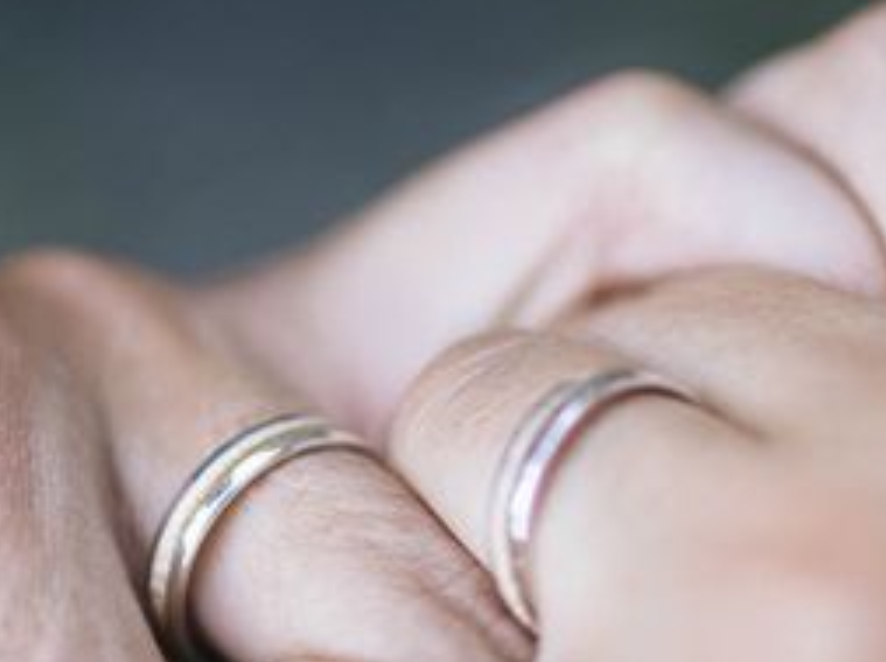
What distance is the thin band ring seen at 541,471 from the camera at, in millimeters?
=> 220 millimeters.
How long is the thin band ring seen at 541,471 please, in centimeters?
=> 1.7 centimeters.
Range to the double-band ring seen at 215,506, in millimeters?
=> 234 millimeters.
